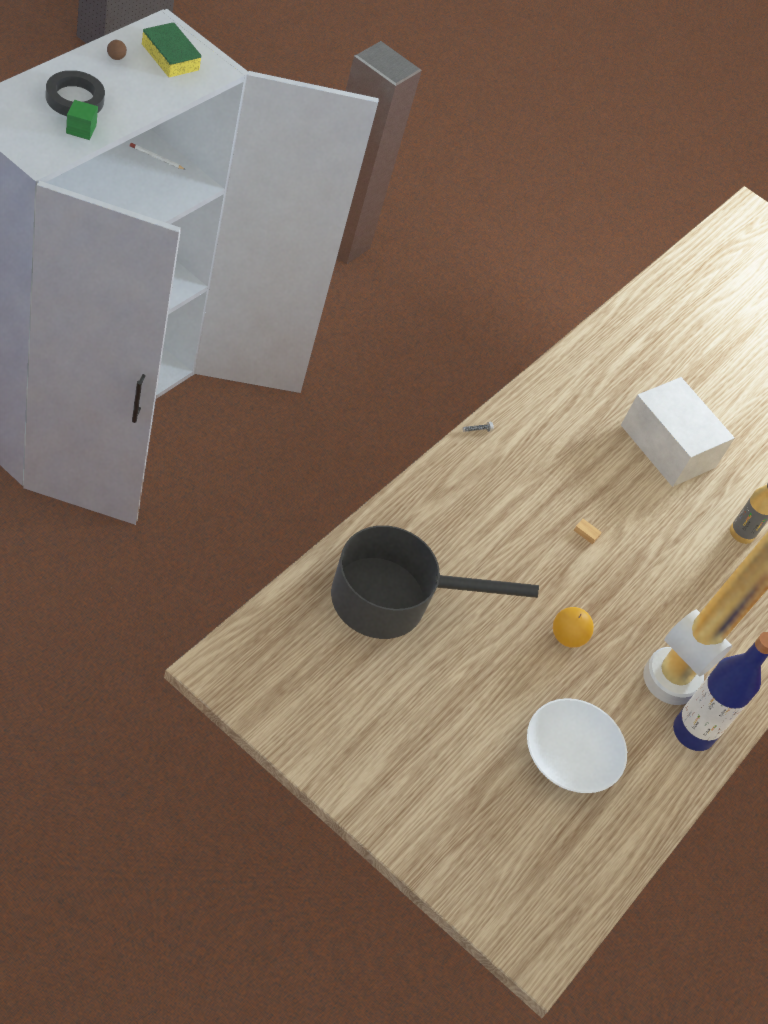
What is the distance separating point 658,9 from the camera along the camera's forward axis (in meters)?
5.308

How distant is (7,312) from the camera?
3.104m

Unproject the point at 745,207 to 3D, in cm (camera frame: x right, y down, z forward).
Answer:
(82.9, -69.9, 339.9)

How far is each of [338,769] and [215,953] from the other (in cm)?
82.6

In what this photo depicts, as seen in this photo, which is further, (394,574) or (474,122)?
(474,122)

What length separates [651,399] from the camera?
2.832m

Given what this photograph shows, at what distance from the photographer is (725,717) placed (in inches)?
94.64

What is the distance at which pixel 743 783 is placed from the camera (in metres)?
3.460

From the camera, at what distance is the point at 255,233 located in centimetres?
343.1

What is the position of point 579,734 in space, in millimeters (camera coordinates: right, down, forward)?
(325, 370, 2460)

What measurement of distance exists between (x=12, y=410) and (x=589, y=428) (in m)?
1.316

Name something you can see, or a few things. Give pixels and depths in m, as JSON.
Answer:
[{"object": "bowl", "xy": [577, 745], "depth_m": 2.448}, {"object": "pot", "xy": [397, 582], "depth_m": 2.562}]

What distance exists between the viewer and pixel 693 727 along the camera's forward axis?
2456mm

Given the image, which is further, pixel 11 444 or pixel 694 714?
pixel 11 444

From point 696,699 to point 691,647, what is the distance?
8.5 cm

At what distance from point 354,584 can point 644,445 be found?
691 millimetres

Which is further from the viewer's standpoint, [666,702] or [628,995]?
[628,995]

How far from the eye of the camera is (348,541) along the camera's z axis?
97.52 inches
